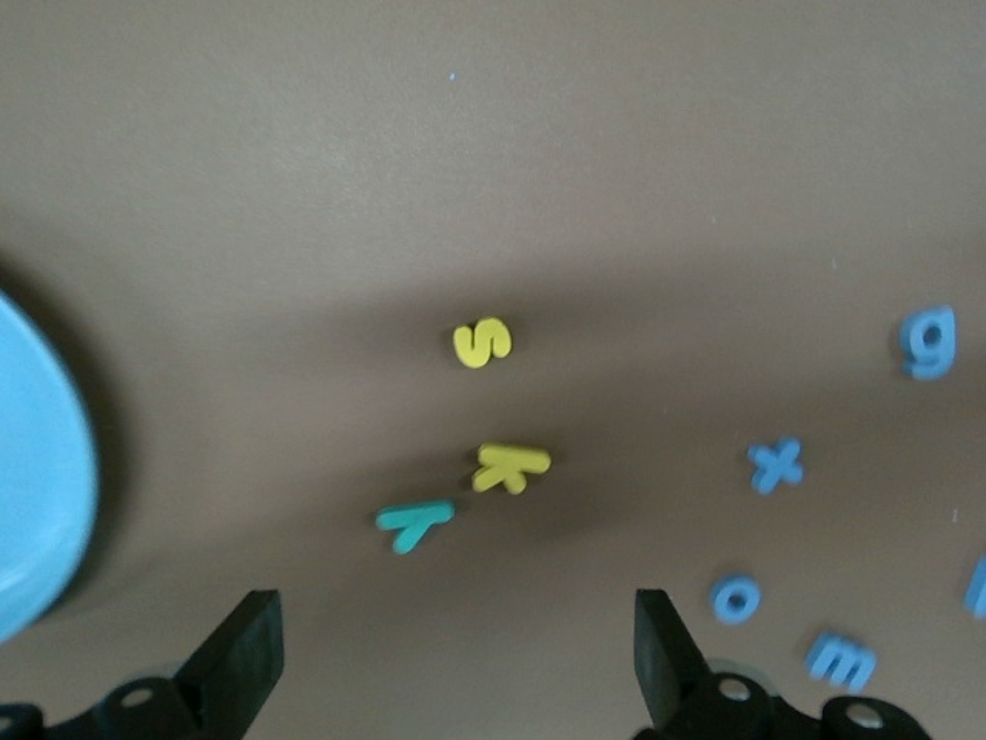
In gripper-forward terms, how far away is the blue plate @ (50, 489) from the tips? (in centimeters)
About 9.0 cm along the axis.
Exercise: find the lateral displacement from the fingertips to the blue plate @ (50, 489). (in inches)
Should be 7.2 in left.
